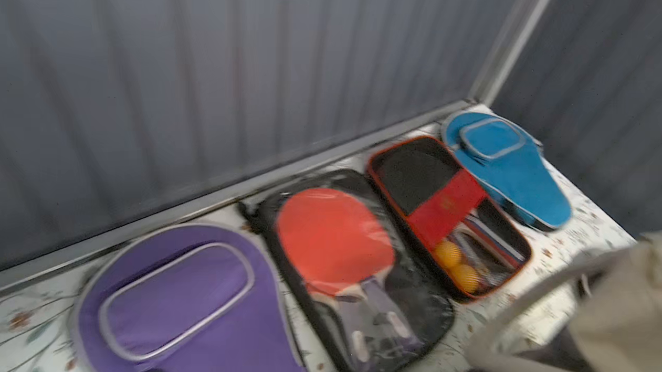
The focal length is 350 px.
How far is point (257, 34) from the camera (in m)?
0.39
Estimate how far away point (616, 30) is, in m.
0.62
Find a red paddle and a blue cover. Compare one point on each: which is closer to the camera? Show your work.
Red paddle: at (336, 242), depth ≈ 47.0 cm
Blue cover: at (493, 147), depth ≈ 65.3 cm
Comparison: 47.0 < 65.3
Closer to the camera: red paddle
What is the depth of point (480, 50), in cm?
72.4
